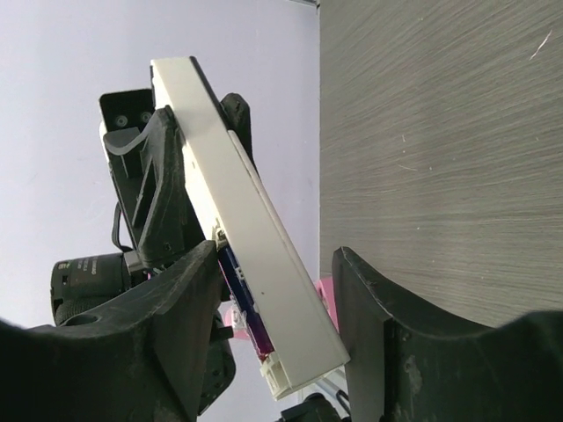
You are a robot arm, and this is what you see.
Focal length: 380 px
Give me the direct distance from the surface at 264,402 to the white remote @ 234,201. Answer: Estimated: 72 centimetres.
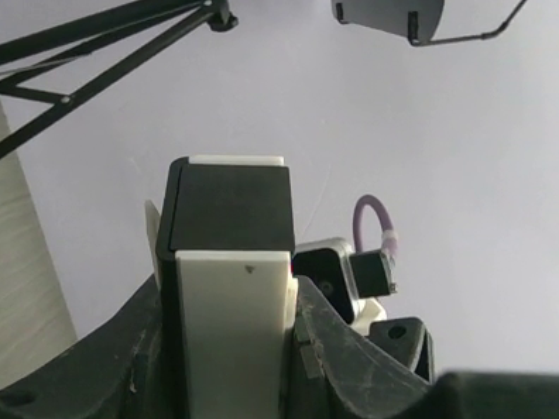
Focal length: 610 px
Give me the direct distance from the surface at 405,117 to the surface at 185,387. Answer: Estimated: 72 centimetres.
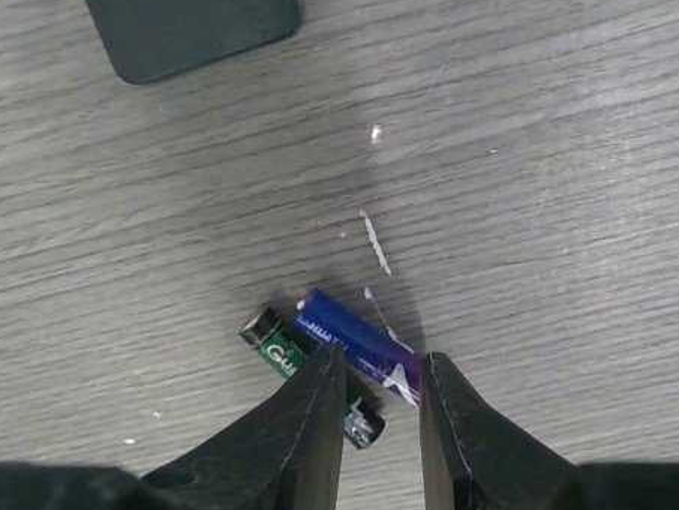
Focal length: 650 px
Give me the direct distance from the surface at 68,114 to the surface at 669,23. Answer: Estimated: 13 centimetres.
